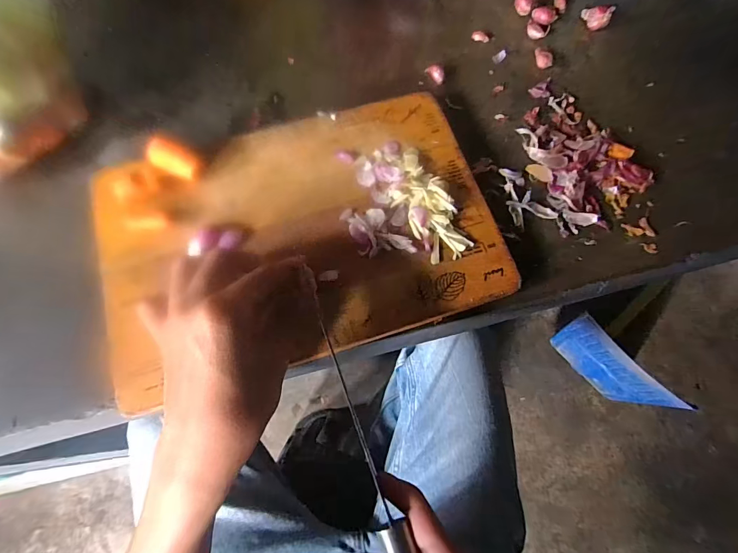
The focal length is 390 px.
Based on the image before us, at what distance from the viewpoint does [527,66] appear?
0.380 m

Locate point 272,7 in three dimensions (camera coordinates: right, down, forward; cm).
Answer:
(-10.0, -27.9, 40.1)

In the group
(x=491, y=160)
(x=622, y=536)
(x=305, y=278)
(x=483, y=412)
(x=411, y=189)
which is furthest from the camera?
(x=622, y=536)

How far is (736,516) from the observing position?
94.9 cm

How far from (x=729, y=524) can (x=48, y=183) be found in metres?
1.479

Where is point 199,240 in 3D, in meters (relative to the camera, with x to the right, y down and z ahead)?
(-0.125, -0.027, 0.285)

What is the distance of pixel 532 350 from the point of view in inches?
41.74

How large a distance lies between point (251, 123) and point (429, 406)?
1.346 ft

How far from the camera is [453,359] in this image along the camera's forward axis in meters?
0.543

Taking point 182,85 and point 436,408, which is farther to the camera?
point 436,408

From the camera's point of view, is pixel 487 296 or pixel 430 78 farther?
pixel 430 78

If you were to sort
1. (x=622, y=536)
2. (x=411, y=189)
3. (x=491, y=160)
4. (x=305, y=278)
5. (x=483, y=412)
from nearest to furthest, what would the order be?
1. (x=305, y=278)
2. (x=411, y=189)
3. (x=491, y=160)
4. (x=483, y=412)
5. (x=622, y=536)

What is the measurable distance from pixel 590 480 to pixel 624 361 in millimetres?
373

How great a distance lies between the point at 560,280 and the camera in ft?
1.001

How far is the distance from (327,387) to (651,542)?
873 mm

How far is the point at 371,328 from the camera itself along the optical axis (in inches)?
10.93

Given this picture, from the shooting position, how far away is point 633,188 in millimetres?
334

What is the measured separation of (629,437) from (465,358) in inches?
30.61

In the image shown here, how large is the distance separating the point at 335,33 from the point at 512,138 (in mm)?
212

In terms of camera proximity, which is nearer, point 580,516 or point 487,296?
point 487,296

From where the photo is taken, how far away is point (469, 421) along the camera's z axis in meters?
0.497

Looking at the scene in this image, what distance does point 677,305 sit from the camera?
1115 mm

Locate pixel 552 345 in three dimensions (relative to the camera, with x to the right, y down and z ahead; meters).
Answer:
(0.495, 0.185, 1.040)
